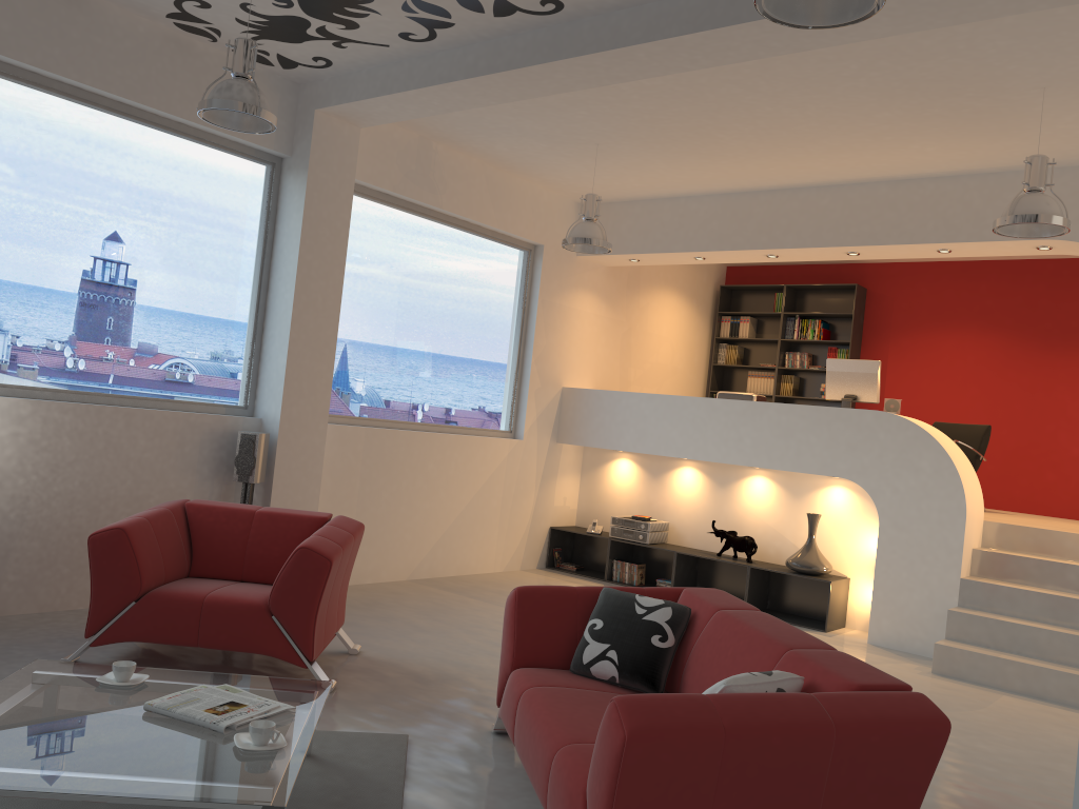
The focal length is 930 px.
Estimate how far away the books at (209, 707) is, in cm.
312.9
